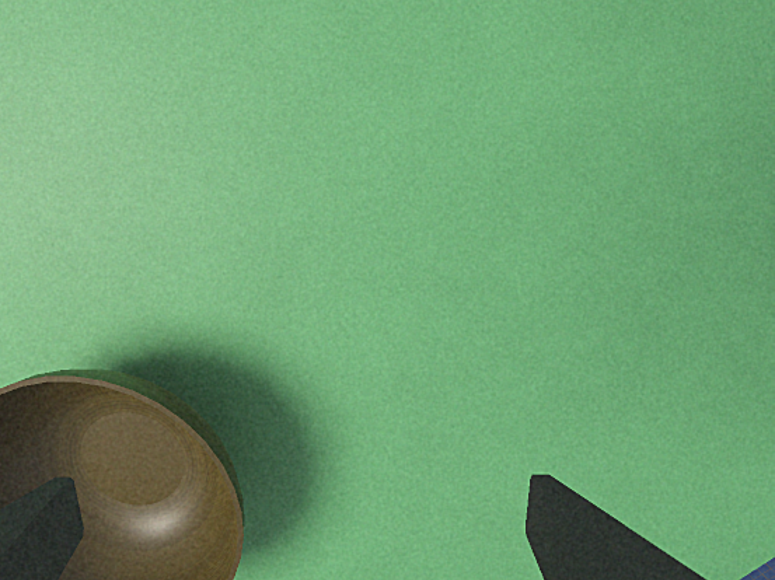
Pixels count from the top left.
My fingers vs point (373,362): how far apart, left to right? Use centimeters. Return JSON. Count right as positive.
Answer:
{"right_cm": 2.7}
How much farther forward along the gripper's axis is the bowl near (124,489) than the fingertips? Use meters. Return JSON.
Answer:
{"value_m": 0.196}
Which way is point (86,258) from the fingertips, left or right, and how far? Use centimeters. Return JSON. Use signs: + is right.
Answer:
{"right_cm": -14.1}
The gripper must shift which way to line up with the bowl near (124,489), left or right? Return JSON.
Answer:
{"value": "left"}
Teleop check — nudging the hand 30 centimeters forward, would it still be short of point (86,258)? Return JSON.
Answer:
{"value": false}
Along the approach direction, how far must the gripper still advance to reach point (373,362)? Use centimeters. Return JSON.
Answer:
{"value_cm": 19.7}
